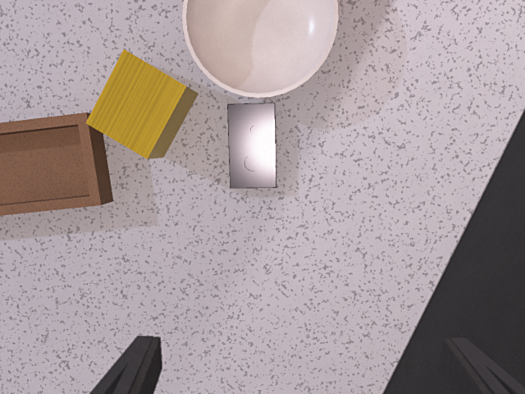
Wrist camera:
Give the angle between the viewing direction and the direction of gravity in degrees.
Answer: 8
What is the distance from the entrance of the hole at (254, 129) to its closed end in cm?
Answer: 0.4
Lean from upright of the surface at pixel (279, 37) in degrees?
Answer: 90
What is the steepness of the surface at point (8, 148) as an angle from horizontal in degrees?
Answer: 0
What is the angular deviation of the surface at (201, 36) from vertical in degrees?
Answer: 41
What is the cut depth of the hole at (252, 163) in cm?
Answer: 0.3
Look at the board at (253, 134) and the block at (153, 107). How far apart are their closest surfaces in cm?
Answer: 2.7
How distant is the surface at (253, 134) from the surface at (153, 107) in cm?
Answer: 8.1
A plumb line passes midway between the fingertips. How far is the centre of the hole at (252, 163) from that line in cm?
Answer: 4.4
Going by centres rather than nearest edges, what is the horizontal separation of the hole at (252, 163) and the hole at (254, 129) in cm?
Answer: 2.7
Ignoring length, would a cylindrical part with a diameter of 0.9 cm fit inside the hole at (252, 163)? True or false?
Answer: true
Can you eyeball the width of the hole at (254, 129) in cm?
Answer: 0.7
